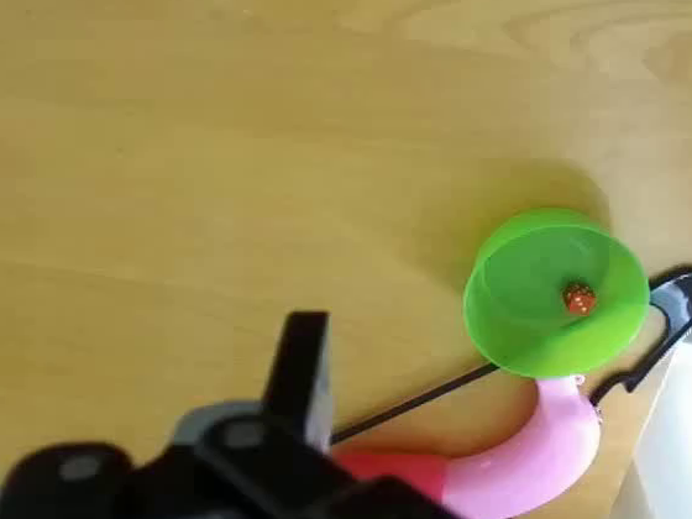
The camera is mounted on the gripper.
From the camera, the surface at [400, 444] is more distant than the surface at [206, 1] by 17.7 centimeters.
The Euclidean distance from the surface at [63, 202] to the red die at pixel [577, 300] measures 35.7 centimeters.
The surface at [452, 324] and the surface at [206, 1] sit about 27.9 centimeters from each other.
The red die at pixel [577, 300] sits 63.3 centimeters from the camera.
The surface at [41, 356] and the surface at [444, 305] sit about 29.6 centimeters from each other.
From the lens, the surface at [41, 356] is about 67.5 centimeters away.
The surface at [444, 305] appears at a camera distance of 64.6 centimeters.
